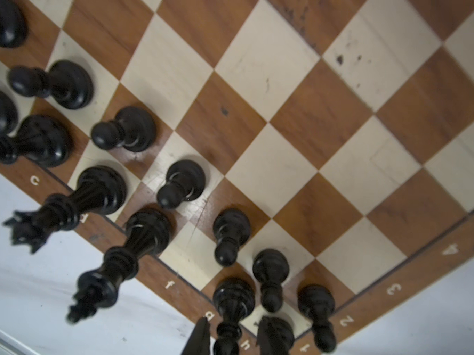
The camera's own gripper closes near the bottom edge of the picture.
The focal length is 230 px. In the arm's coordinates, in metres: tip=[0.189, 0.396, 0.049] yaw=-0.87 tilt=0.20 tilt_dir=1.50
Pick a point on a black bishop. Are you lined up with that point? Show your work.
Black bishop: pixel (234, 295)
Spot straight below the gripper: (229, 329)
Offset right in the image ≈ 0.001 m
Offset up in the image ≈ 0.006 m
Image right, in the arm's axes = (cos(yaw), sin(yaw)) = (cos(-0.87), sin(-0.87)) = (0.645, -0.764)
Image up, in the arm's axes = (-sin(yaw), cos(yaw)) = (0.764, 0.645)
Move = offset right × image right + offset up × image up = 0.001 × (0.645, -0.764) + 0.006 × (0.764, 0.645) = (0.005, 0.003) m
New position = tip + move = (0.189, 0.396) + (0.005, 0.003) = (0.194, 0.399) m
Length of the move = √(0.005² + 0.003²) = 0.006 m
Lined up (within 0.02 m)? 0.006 < 0.02, so yes
